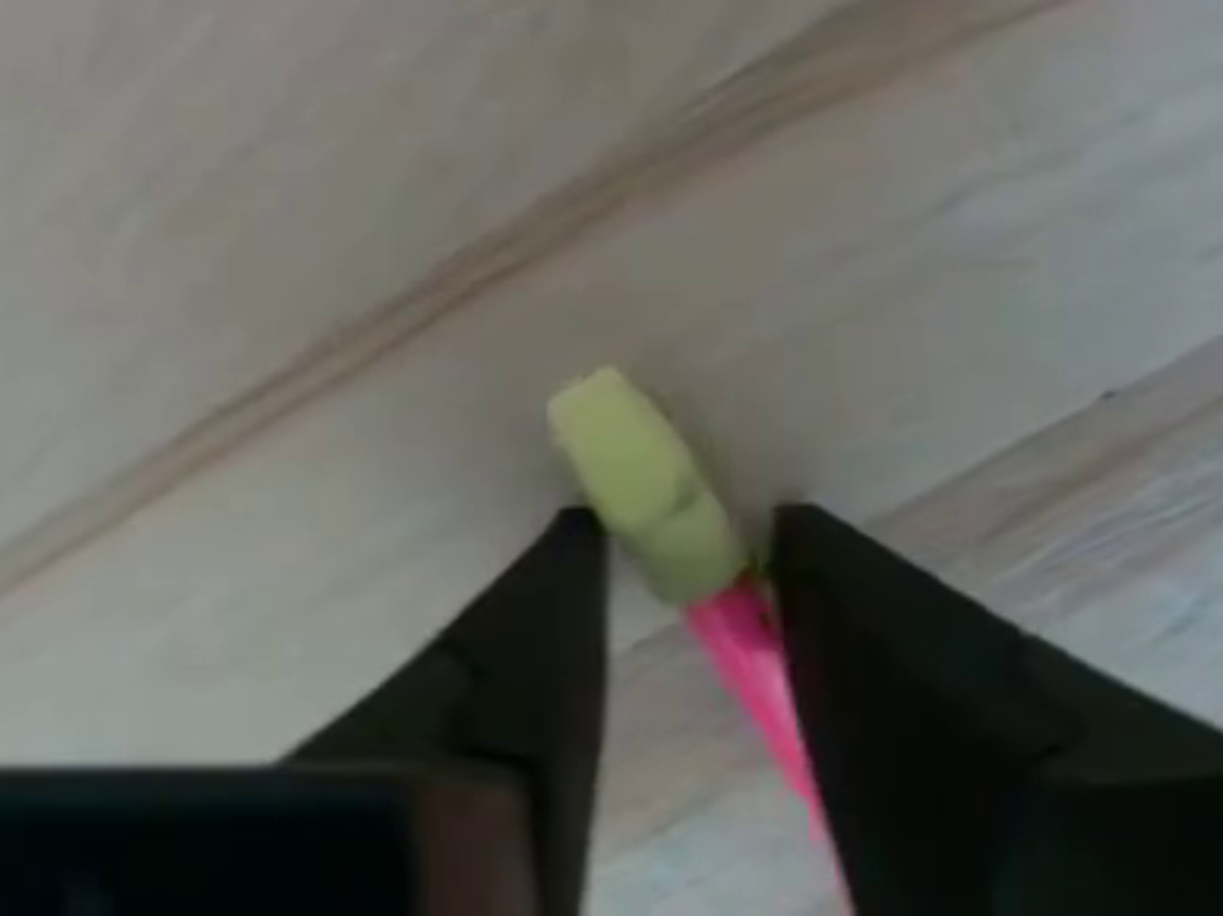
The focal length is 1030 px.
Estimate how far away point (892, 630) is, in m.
0.076
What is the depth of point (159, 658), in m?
0.112
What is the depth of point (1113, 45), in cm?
8.7
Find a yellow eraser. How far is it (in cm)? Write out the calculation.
Location: (649, 491)
Endpoints: (582, 380), (709, 595)
Apparent size = √((709 − 582)² + (595 − 380)²) = 250 px
Actual size ≈ 2.5 cm
Distance from the camera = focal length × actual size / apparent size = 1030 × 2.5 / 250 = 10.3 cm
